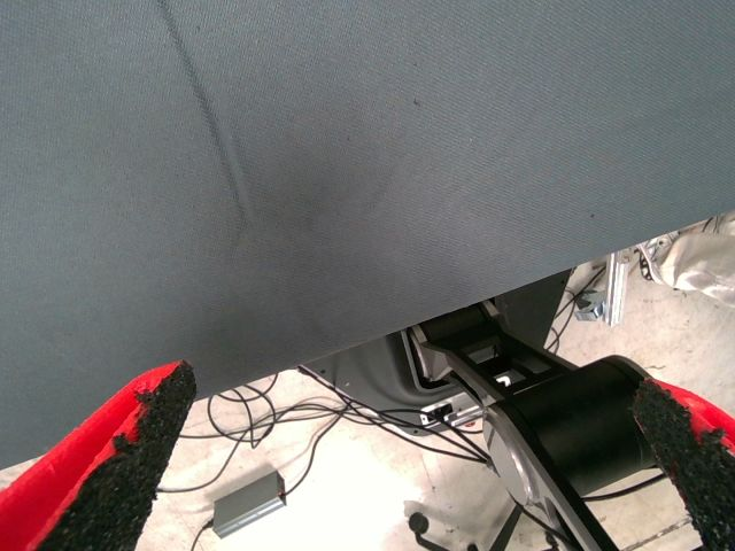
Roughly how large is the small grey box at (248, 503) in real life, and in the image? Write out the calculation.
Physical size ≈ 20.5 cm
Endpoints: (214, 521), (284, 486)
Size in the image = √((284 - 214)² + (521 - 486)²) = 78 px
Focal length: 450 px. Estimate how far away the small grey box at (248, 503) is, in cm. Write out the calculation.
Depth = focal length · physical size / size in the image = 450 · 20.5 / 78 = 118.3 cm
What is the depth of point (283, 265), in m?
0.168
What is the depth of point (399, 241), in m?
0.176
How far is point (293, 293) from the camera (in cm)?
17.3
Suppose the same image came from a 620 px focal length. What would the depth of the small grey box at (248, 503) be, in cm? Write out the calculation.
Depth = focal length · physical size / size in the image = 620 · 20.5 / 78 = 162.9 cm
